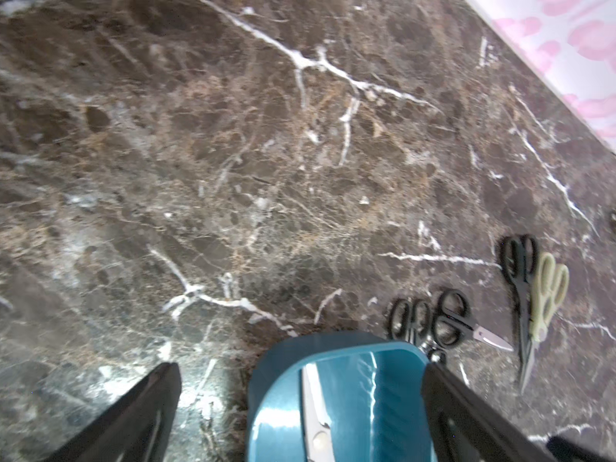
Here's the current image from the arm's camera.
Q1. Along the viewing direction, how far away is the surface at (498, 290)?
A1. That's 14.6 inches.

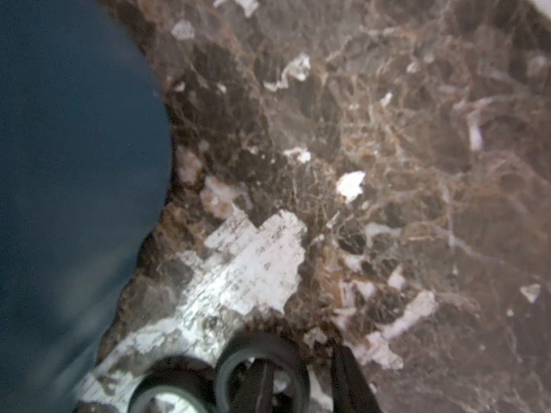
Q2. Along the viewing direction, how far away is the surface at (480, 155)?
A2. That's 3.2 inches.

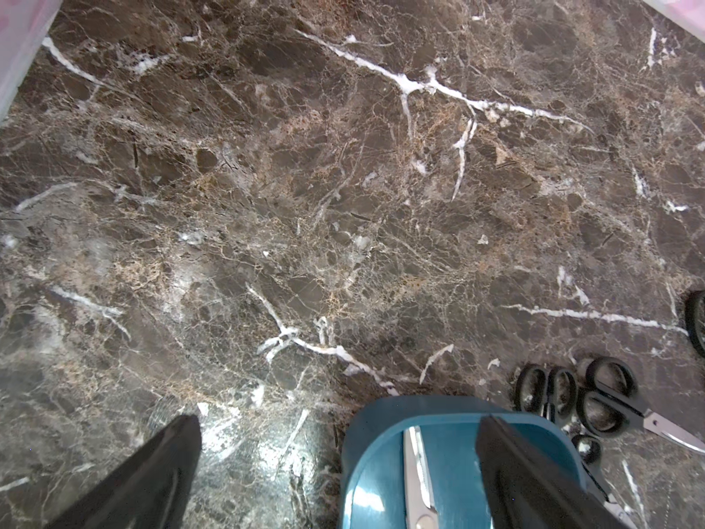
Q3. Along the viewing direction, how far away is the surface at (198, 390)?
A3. That's 8.4 inches.

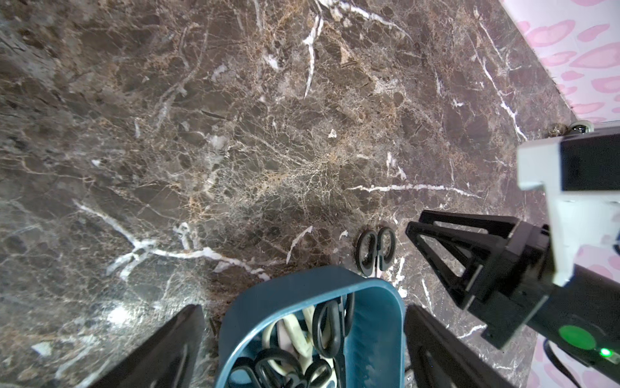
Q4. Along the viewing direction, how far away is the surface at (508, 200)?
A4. That's 16.1 inches.

